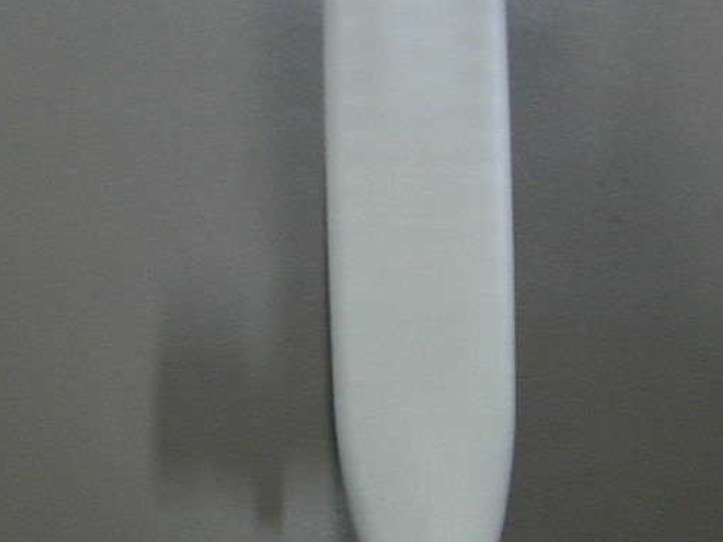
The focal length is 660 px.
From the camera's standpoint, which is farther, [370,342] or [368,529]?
[370,342]

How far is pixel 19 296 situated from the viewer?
198 mm

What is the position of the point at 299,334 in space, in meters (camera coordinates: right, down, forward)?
(-0.018, 0.018, 0.194)

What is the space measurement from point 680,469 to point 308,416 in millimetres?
109

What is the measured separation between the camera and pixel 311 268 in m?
0.195

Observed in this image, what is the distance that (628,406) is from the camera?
18.9 centimetres

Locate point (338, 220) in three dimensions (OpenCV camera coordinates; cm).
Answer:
(-0.6, -1.4, 18.4)

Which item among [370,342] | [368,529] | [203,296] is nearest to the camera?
[368,529]

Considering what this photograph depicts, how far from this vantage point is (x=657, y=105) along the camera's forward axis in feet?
0.627

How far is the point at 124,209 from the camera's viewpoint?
197 mm

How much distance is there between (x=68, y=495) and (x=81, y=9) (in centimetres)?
14.2

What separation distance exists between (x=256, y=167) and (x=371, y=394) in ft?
0.258

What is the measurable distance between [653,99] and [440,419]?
115 millimetres

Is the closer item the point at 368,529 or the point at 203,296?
the point at 368,529

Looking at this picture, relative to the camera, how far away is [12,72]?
0.201 metres

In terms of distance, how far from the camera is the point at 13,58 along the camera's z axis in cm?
20.1

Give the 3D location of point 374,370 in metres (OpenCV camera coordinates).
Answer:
(0.003, 0.025, 0.166)

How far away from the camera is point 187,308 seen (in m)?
0.196

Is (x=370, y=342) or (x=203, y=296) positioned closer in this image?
(x=370, y=342)

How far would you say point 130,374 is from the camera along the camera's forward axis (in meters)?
0.196

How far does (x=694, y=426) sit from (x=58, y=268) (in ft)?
0.627

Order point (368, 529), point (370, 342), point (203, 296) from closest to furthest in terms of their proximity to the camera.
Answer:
1. point (368, 529)
2. point (370, 342)
3. point (203, 296)

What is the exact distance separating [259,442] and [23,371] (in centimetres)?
7.2
